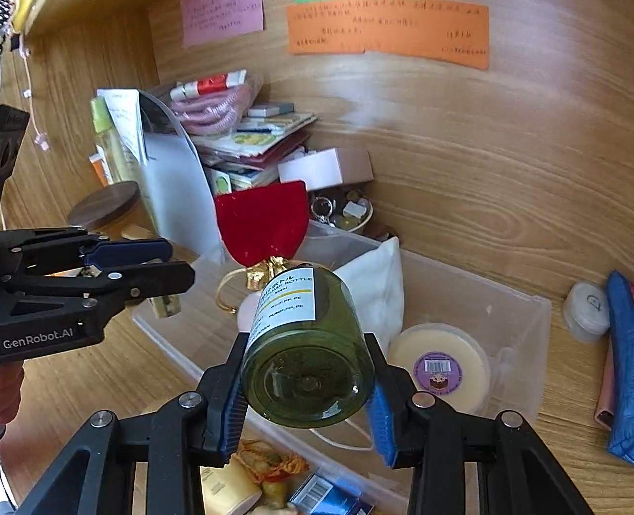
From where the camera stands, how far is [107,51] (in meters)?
0.287

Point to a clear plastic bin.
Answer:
(523, 335)

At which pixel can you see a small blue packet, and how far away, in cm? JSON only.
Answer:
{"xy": [333, 507], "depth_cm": 14.0}

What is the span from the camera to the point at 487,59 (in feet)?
0.629

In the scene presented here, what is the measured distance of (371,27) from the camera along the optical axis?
0.225 meters

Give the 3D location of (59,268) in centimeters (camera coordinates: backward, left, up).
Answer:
(-13.8, 15.8, -0.5)

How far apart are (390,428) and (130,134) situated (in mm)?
302

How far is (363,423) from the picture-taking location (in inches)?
7.55

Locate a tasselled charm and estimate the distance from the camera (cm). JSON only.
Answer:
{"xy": [269, 468], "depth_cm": 15.3}

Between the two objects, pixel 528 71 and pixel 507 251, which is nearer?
pixel 528 71

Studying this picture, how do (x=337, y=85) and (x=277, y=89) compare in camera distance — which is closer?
(x=337, y=85)

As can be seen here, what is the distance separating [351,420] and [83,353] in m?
0.273

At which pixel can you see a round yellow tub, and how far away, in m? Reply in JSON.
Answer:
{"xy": [439, 369], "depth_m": 0.153}

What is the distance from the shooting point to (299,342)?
0.277 ft

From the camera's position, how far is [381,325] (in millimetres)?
178

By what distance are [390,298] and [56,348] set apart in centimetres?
19.5

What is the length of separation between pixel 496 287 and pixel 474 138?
0.475ft

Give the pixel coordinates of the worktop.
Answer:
(571, 441)

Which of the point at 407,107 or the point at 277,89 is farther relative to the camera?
the point at 277,89

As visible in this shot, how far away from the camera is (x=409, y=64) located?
0.765 feet

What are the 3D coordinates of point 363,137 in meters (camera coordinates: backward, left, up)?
(-0.304, -0.050, 0.128)

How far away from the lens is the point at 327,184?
273 millimetres
